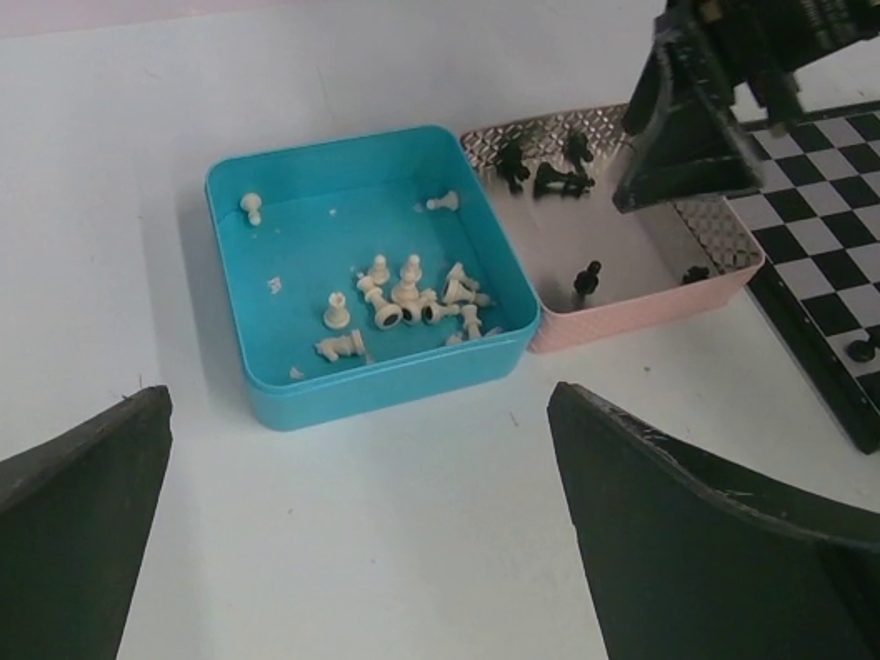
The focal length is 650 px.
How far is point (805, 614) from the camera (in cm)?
6.4
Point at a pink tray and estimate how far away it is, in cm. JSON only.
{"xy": [647, 247], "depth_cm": 49.7}
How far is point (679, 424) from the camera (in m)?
0.425
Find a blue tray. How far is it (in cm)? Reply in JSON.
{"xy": [342, 200], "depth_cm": 50.5}
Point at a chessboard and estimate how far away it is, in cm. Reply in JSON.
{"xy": [820, 217], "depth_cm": 50.5}
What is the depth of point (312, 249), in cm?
48.0
